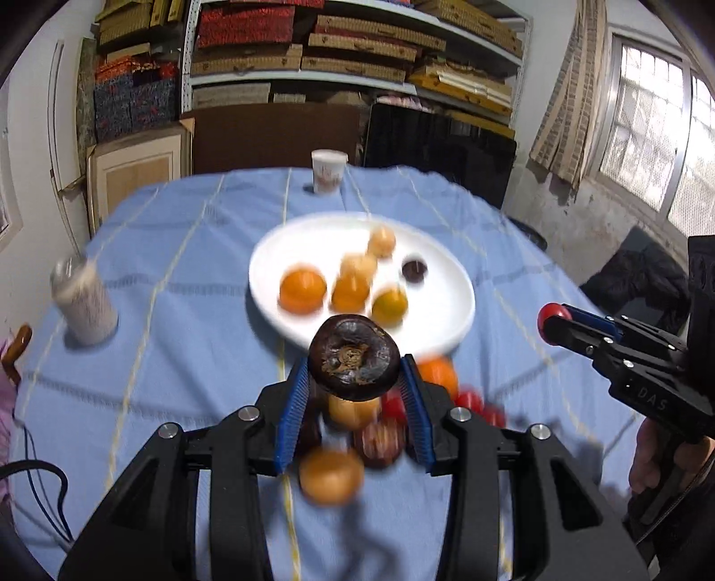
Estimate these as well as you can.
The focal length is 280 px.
Q1. Stretching a string straight from the camera to each, which of the dark brown fruit at (353, 358) or the paper cup needs less string?
[A] the dark brown fruit
[B] the paper cup
A1. A

Q2. Pulled directly away from the camera, would the dark brown fruit at (353, 358) lead the way ahead of the paper cup?
[A] yes
[B] no
A2. B

